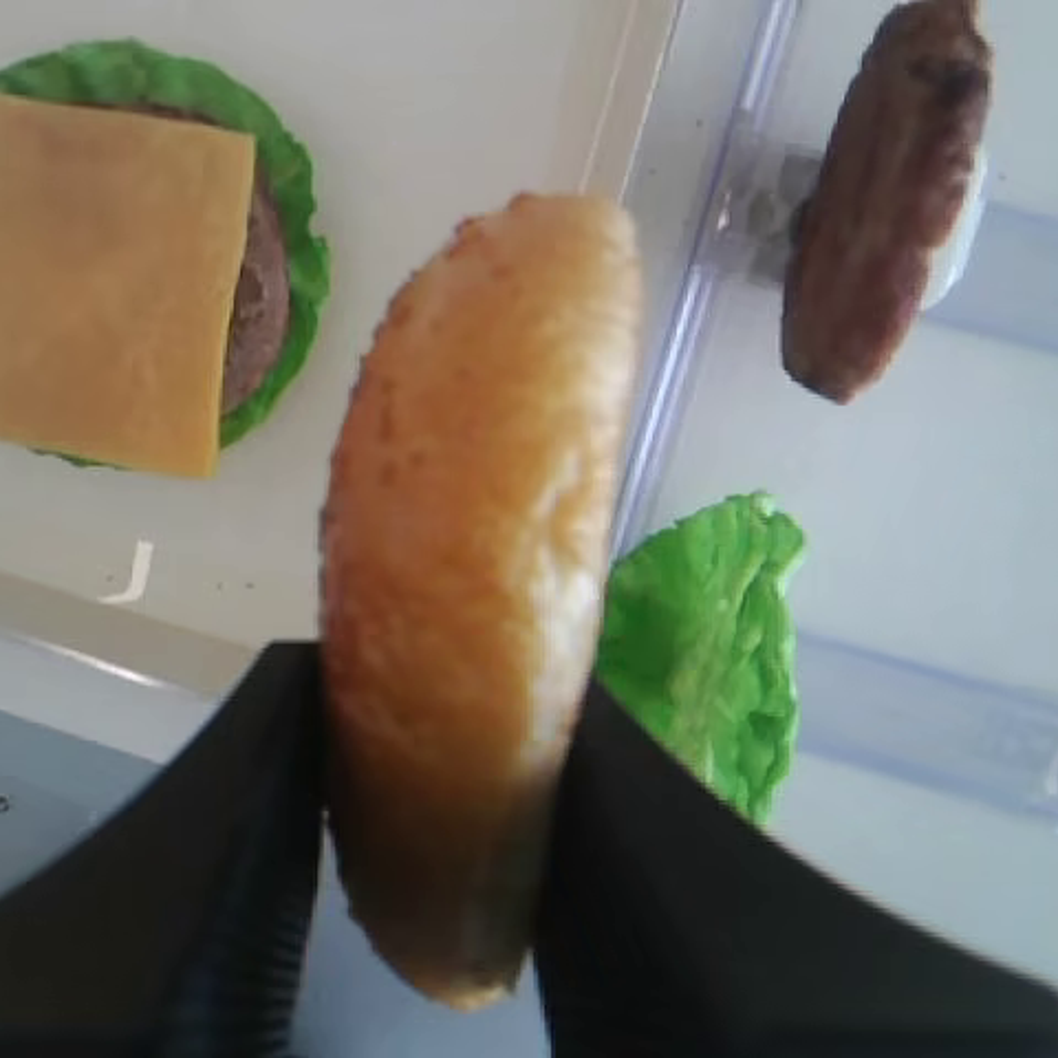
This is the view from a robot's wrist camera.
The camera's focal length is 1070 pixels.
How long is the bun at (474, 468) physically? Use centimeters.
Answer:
7.9 cm.
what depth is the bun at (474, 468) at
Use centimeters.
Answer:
8.9 cm.
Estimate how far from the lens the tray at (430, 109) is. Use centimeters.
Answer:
30.4 cm.
